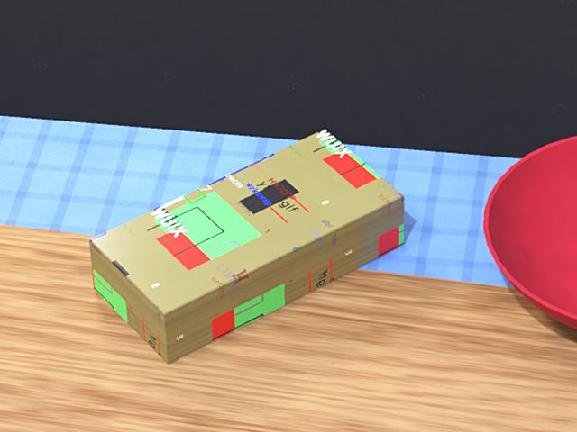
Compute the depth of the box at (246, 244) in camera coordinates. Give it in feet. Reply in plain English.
Roughly 4.9 feet from the viewpoint.

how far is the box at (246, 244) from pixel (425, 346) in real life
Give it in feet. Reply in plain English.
Close to 0.4 feet.

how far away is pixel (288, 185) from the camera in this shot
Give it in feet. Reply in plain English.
5.1 feet or so.

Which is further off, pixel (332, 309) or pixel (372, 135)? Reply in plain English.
pixel (372, 135)

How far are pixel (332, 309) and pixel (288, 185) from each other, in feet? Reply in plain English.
Close to 0.3 feet.

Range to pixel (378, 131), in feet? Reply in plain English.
Maybe 6.1 feet.

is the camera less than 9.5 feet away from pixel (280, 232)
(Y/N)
Y.

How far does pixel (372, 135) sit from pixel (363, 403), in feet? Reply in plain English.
Around 1.5 feet, point to point.

